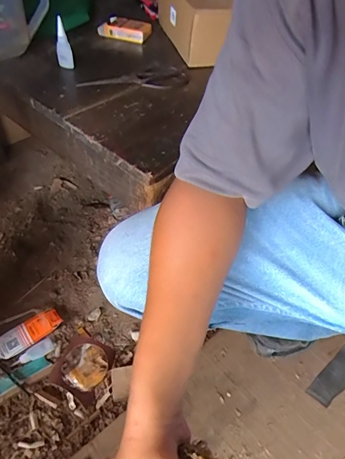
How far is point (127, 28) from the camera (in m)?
0.828
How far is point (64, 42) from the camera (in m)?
0.703
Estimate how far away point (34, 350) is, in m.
0.676
